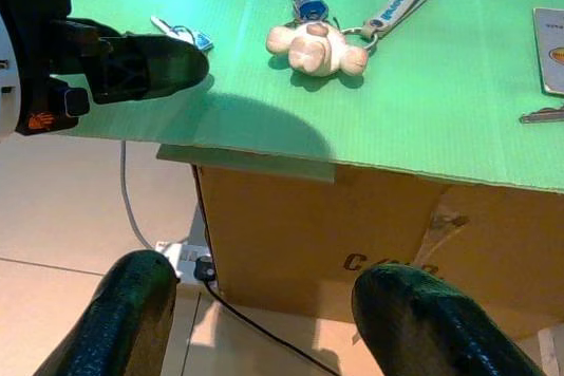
Range to the white figurine at pixel column 316, row 47?
0.224 m
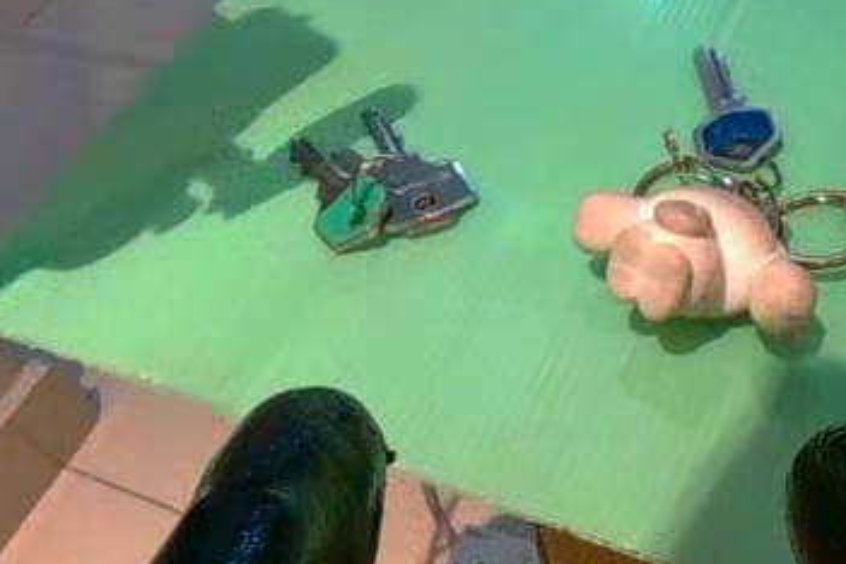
Range to the white figurine at pixel column 695, row 254?
0.189 m
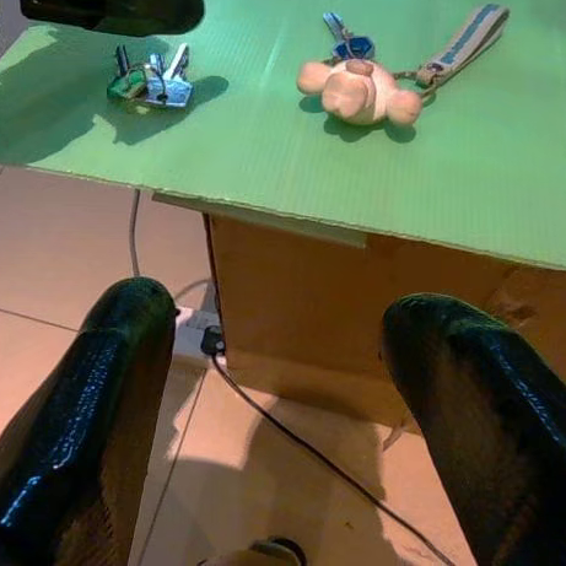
Range to the white figurine at pixel column 357, row 90?
0.212 m
